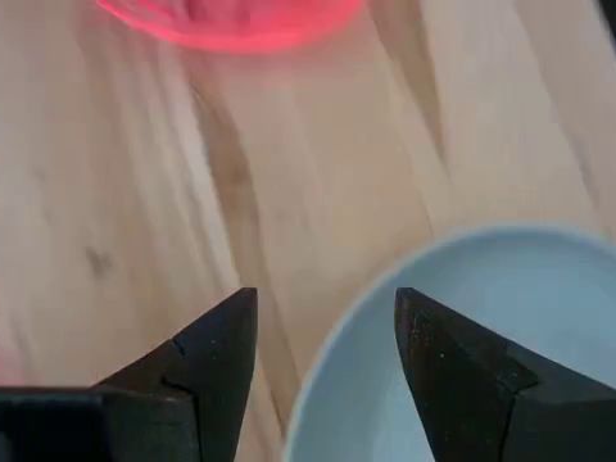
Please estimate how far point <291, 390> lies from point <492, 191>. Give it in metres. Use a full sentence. The estimated distance from point <492, 191> to point <291, 390> is 0.133 m.
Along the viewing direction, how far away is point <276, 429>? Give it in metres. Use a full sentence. Seen from the camera, point <276, 429> lies at a depth of 0.162 m.
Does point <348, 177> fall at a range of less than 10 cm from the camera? no
